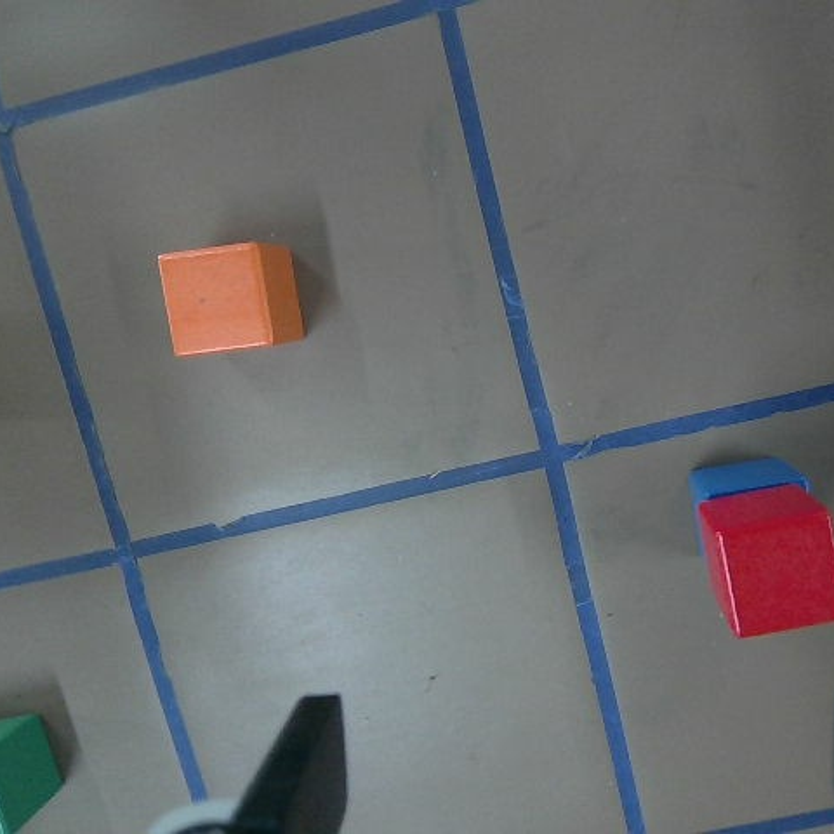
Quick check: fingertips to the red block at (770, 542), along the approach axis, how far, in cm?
About 17.7cm
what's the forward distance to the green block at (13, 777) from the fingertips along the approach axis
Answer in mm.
About 268mm
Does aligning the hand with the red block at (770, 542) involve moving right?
Yes
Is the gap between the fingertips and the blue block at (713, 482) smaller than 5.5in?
No
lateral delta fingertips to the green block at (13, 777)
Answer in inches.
Left: 11.6in
